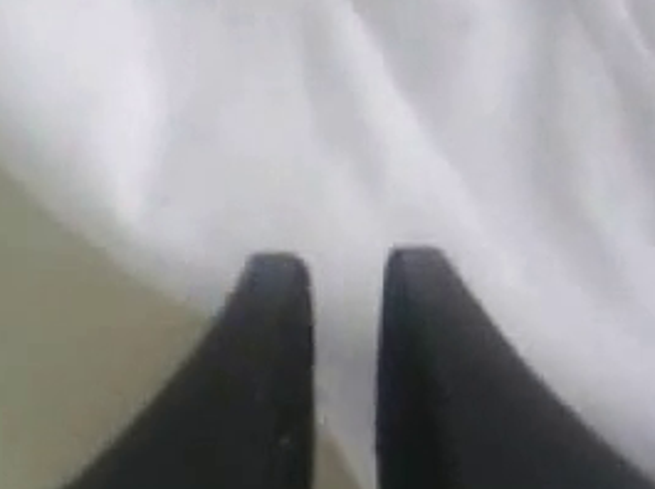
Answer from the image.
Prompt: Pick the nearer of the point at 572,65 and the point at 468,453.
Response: point at 468,453

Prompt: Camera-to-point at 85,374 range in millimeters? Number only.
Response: 202

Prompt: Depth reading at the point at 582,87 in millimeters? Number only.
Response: 193

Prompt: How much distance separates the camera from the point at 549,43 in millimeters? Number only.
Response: 193

